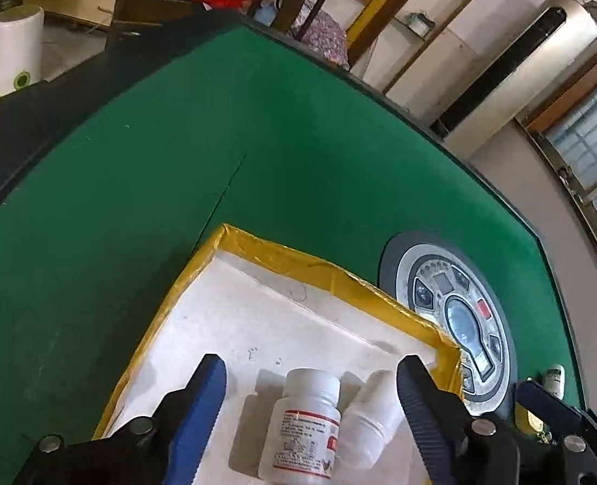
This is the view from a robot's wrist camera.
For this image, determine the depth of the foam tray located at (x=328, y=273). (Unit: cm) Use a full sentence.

The foam tray located at (x=328, y=273) appears at a camera distance of 19.4 centimetres.

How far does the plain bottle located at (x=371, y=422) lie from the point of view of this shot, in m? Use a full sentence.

The estimated depth of the plain bottle located at (x=371, y=422) from the camera is 0.154 metres.

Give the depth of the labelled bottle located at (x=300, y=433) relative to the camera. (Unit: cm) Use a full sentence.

From the viewpoint of this photo, the labelled bottle located at (x=300, y=433) is 13.4 centimetres away.

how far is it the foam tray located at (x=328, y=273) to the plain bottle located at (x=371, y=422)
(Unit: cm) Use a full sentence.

A straight line from the foam tray located at (x=328, y=273) to the plain bottle located at (x=371, y=422) would be 8.9 centimetres long.

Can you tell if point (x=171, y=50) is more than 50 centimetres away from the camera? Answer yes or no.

no

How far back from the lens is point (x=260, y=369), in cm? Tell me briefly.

Looking through the camera, point (x=260, y=369) is about 16.9 centimetres away.

